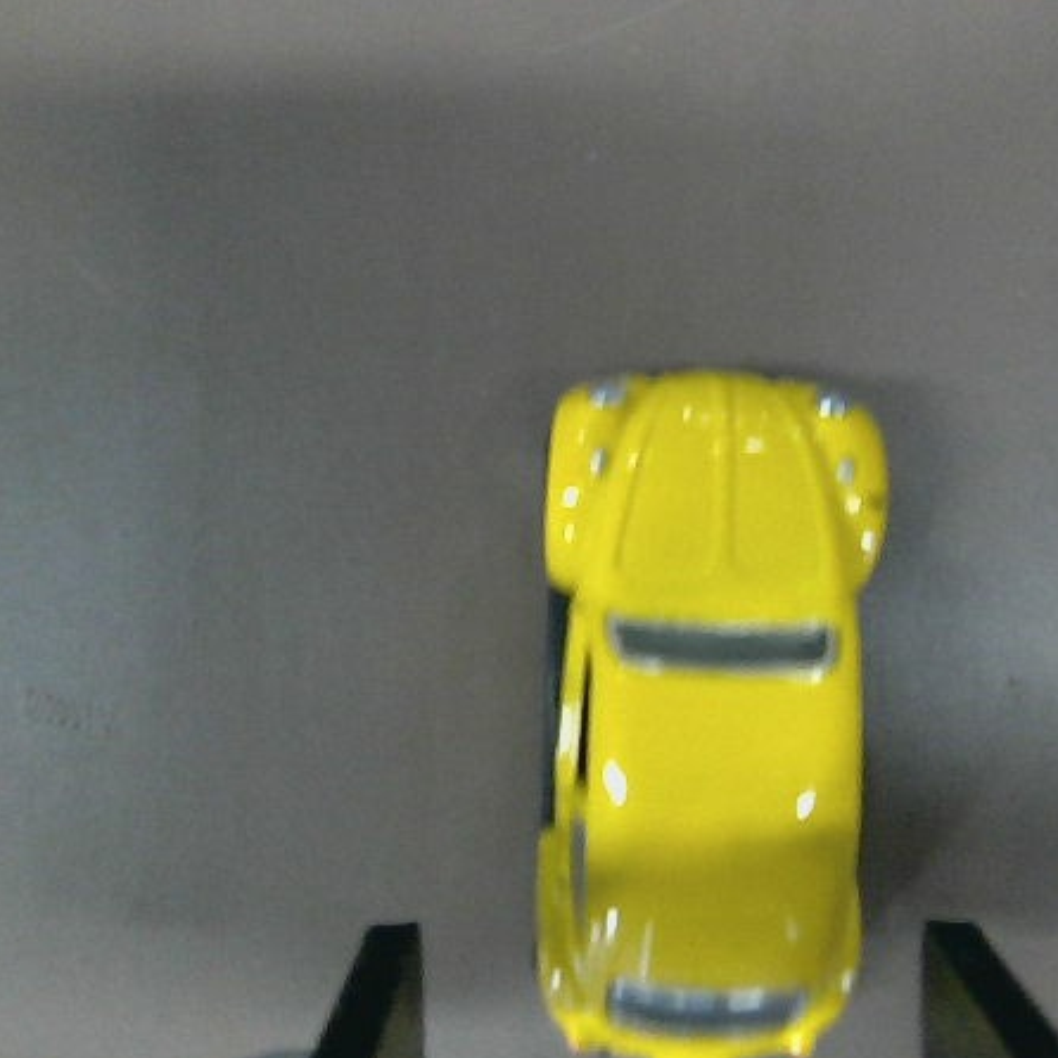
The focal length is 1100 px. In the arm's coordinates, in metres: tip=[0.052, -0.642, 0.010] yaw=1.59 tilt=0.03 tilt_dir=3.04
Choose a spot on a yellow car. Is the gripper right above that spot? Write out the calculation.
Yellow car: pixel (717, 501)
Going straight down, the gripper lands at: (679, 960)
Error right in the picture ≈ 0.004 m
Error up in the picture ≈ 0.067 m
Picture right, in the arm's axes = (cos(yaw), sin(yaw)) = (cos(1.59), sin(1.59)) = (-0.019, 1.000)
Picture up, in the arm's axes = (-sin(yaw), cos(yaw)) = (-1.000, -0.019)
Move = error right × picture right + error up × picture up = 0.004 × (-0.019, 1.000) + 0.067 × (-1.000, -0.019) = (-0.067, 0.003) m
Target = tip + move = (0.052, -0.642) + (-0.067, 0.003) = (-0.015, -0.639) m
Length of the move = √((-0.067)² + 0.003²) = 0.067 m
Lined up (within 0.02 m)? 0.067 ≥ 0.02, so no
